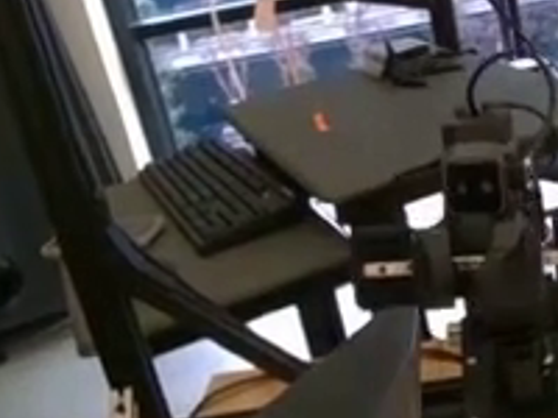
Of the spot at pixel (71,363) and the spot at pixel (82,257), the camera is closer to the spot at pixel (82,257).
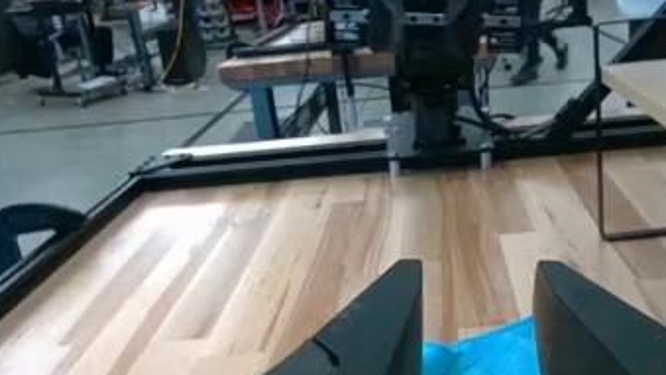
Of the spot at pixel (289,171) and the spot at pixel (166,83), the camera is closer to the spot at pixel (289,171).
